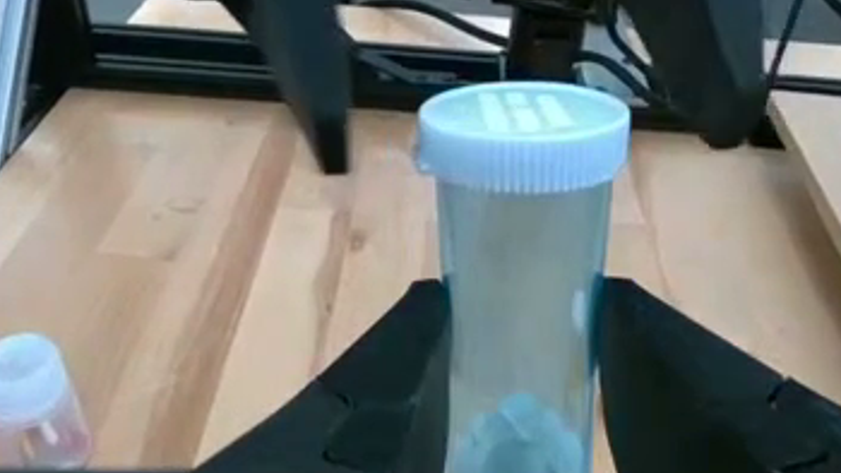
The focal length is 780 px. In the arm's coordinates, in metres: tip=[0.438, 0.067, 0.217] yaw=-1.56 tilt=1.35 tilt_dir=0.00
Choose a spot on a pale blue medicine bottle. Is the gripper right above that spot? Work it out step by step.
Pale blue medicine bottle: pixel (517, 318)
Where the gripper would land: (517, 308)
Gap right in the image ≈ -0.001 m
Gap up in the image ≈ -0.009 m
Image right, in the arm's axes = (cos(yaw), sin(yaw)) = (cos(-1.56), sin(-1.56)) = (0.011, -1.000)
Image up, in the arm's axes = (-sin(yaw), cos(yaw)) = (1.000, 0.011)
Move = gap right * image right + gap up * image up = -0.001 * (0.011, -1.000) + (-0.009) * (1.000, 0.011) = (-0.009, 0.001) m
New position = tip + move = (0.438, 0.067) + (-0.009, 0.001) = (0.429, 0.068) m
Distance to move = sqrt((-0.009)^2 + 0.001^2) = 0.009 m
Lined up (within 0.02 m)? 0.009 < 0.02, so yes
